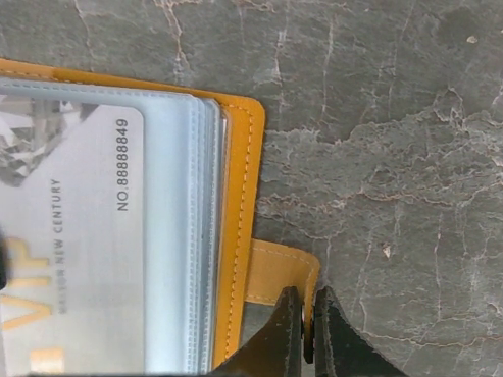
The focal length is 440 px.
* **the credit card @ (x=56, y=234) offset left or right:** Left by 0.069 m
